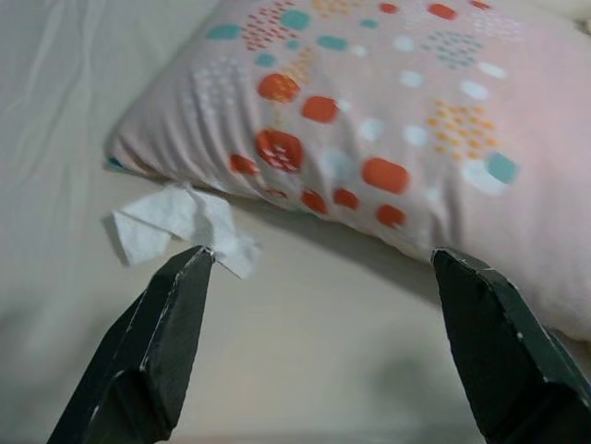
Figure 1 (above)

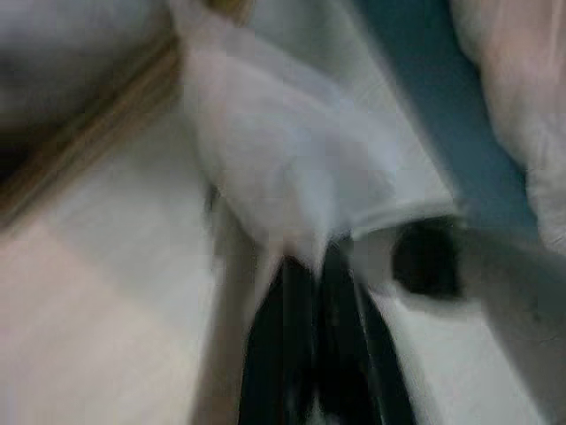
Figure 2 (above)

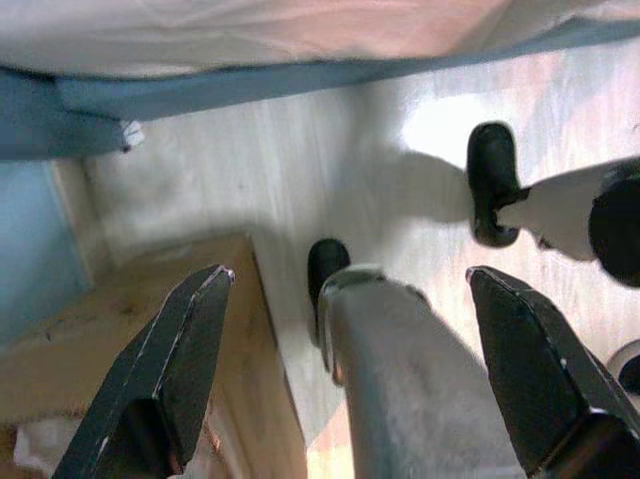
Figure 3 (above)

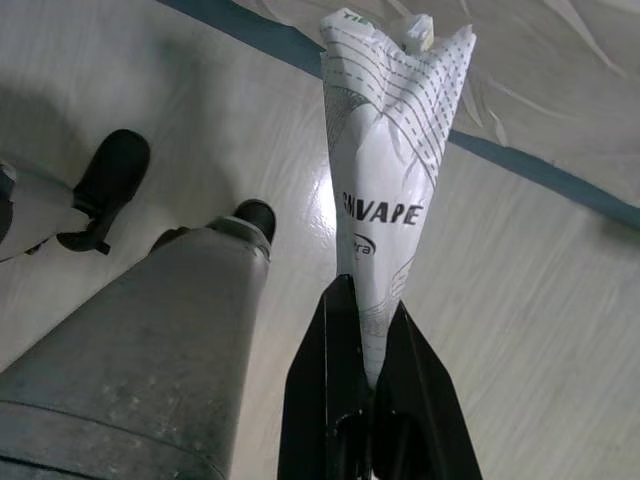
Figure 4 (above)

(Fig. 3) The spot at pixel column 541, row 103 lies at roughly 63.0 centimetres from the camera.
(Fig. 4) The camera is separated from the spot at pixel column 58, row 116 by 60.1 centimetres.
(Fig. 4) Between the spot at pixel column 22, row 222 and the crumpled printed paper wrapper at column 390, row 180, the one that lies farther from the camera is the spot at pixel column 22, row 222.
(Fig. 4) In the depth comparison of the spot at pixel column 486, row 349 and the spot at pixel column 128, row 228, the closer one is the spot at pixel column 128, row 228.
